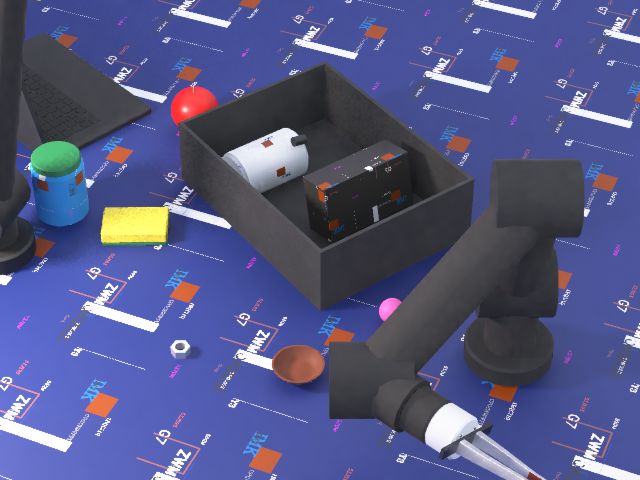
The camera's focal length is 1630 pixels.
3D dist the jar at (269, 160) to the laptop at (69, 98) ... 45 cm
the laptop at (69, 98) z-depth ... 291 cm
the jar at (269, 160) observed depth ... 268 cm
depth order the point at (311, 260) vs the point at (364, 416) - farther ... The point at (311, 260)
